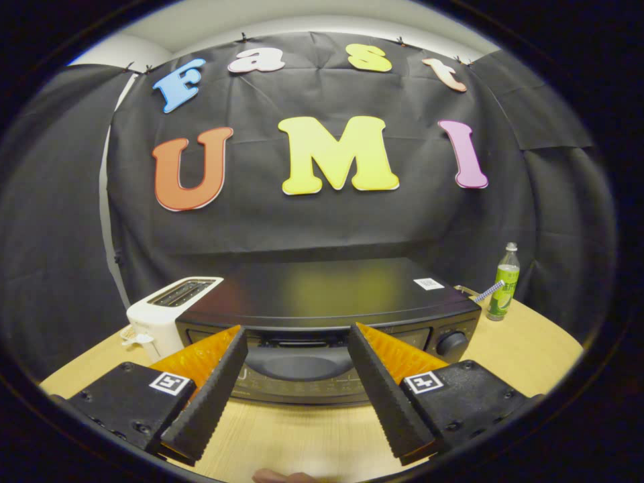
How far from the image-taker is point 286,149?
24.10 inches

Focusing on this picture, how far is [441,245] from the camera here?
24.80 inches

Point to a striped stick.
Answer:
[488, 292]

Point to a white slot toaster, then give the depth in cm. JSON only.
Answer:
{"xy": [167, 315], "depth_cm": 22.9}

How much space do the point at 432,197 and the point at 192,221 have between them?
0.740m

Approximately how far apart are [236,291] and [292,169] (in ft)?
1.535

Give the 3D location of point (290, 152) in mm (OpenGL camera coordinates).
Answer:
(-90, 310, -612)

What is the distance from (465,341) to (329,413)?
208 mm

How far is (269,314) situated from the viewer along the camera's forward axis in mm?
204

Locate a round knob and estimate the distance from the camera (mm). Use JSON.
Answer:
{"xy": [451, 345], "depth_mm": 168}

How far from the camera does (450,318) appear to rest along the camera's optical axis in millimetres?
174

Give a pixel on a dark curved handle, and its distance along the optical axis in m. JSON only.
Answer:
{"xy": [298, 365], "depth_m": 0.151}

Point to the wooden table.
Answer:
(294, 435)

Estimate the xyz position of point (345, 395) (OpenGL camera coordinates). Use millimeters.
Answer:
(35, -210, -200)

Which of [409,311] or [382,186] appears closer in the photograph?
[409,311]

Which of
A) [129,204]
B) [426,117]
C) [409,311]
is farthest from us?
[426,117]

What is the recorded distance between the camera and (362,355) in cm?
11.1

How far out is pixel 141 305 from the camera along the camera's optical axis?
9.78 inches

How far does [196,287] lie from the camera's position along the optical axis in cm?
35.1

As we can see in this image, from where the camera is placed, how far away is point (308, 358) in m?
0.158

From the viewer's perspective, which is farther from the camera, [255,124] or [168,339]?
[255,124]

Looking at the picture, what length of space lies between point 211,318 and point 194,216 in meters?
0.509

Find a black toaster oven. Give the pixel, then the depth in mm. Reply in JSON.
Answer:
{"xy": [327, 288], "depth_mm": 272}
